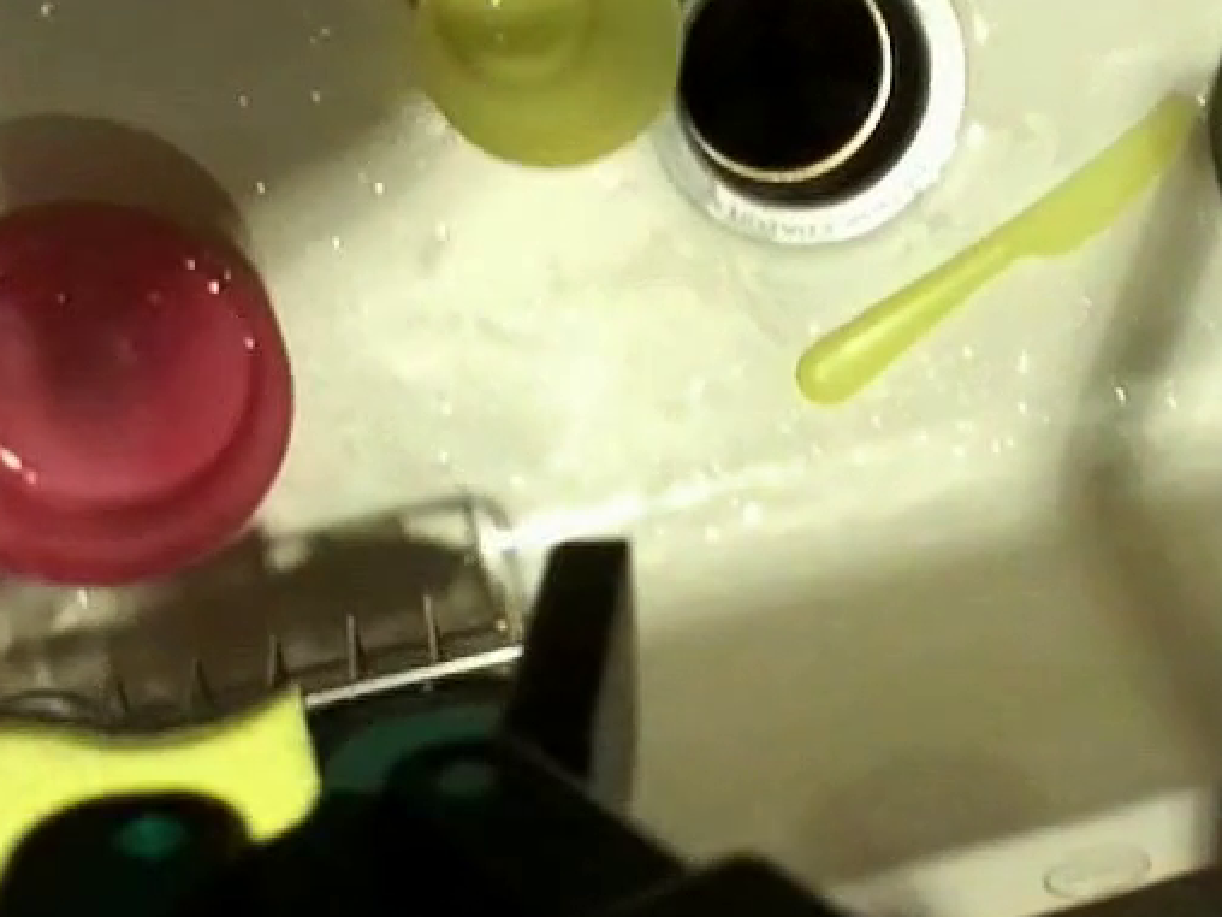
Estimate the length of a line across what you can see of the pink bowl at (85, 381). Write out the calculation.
Real span ~ 12.0 cm
Edge pixels: (82, 203), (82, 583)
Span in the image = 583 - 203 = 380 px
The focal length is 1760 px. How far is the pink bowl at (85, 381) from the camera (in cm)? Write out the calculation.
Distance = focal length * real span / span in the image = 1760 * 12.0 / 380 = 55.6 cm
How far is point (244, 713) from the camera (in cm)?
45.6
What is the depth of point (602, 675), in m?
0.132
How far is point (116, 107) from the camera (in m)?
0.560
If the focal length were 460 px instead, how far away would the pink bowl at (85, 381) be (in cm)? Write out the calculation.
Distance = focal length * real span / span in the image = 460 * 12.0 / 380 = 14.5 cm
